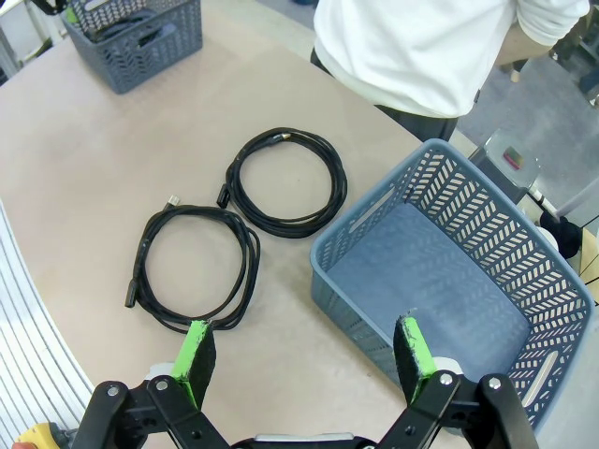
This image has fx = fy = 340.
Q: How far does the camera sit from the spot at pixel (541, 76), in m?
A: 2.226 m.
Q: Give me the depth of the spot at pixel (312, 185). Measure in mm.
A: 472 mm from the camera.
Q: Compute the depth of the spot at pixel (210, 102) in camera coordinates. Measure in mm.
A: Approximately 528 mm.
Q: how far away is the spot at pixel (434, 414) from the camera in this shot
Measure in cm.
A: 7.7 cm, roughly.
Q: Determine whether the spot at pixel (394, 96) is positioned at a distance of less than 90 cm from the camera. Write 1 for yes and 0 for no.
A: 1
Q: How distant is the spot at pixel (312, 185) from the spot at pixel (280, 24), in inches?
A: 84.2 in
